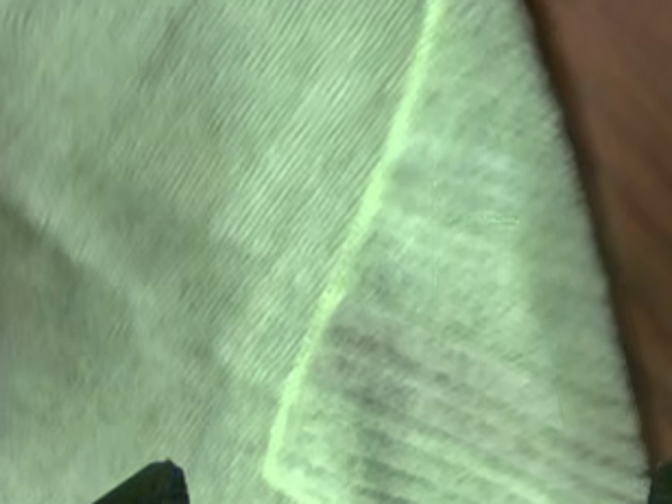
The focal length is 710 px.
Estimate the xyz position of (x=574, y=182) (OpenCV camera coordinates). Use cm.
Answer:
(6.8, -2.0, 19.4)

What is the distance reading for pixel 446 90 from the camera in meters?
0.20

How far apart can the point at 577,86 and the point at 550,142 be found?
0.058 feet

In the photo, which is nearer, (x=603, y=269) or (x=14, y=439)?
(x=603, y=269)

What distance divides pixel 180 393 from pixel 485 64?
130 mm

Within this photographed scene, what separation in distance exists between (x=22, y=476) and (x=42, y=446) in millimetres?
11

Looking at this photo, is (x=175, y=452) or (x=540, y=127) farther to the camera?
(x=175, y=452)

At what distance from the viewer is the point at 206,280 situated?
21.0 centimetres

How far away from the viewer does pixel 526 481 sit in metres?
0.20

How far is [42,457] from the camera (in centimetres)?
22.0

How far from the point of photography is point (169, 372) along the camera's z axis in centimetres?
21.4

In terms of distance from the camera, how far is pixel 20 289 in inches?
8.59

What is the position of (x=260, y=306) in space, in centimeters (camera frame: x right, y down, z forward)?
(-2.1, 1.6, 20.8)

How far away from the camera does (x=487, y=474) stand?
0.20 meters

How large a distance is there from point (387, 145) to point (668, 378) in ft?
0.34

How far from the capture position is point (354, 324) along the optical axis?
205 mm

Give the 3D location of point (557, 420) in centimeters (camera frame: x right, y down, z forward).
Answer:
(6.4, 4.8, 19.7)

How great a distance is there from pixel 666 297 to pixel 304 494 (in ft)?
0.39

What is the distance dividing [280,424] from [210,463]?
0.080ft

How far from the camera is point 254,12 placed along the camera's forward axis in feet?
0.67
